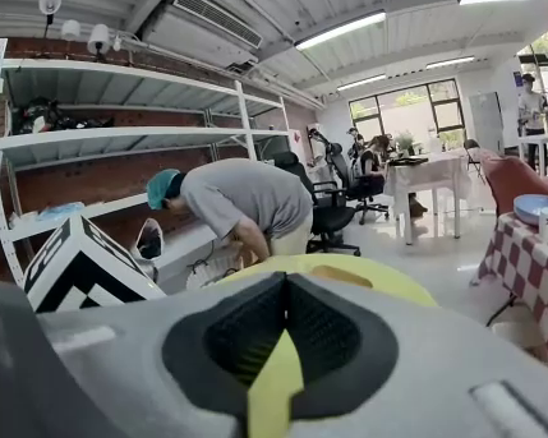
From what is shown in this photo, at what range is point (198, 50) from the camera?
1.708 metres

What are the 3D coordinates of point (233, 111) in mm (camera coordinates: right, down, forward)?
(-622, -1557, 2530)

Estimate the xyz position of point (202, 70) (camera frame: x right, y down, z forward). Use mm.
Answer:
(-1032, -2005, 2105)

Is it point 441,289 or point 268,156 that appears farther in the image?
point 268,156

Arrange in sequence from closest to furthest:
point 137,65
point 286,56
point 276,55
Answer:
point 137,65 < point 276,55 < point 286,56

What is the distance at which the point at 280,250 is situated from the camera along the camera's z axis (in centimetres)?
96.2

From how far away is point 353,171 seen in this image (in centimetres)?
258.5

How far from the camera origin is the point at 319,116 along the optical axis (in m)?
5.295

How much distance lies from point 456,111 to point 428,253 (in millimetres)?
5416

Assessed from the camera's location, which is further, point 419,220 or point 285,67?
point 285,67

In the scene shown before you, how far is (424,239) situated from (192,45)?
340.8 cm

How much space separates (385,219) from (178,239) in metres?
2.570

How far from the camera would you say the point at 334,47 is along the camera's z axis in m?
2.644

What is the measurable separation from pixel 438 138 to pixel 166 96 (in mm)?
6465

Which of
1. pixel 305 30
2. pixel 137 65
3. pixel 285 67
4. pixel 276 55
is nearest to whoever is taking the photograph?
pixel 137 65

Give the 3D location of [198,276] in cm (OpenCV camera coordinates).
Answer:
(-56.7, 44.7, 144.0)

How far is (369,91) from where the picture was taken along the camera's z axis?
14.309 ft

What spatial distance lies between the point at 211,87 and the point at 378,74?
14.921 ft

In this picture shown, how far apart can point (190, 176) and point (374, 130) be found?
570.7 cm

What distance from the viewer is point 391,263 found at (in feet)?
5.308

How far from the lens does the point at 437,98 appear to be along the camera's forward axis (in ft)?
12.378

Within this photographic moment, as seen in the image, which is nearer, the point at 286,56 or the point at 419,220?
the point at 419,220

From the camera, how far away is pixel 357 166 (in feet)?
8.356
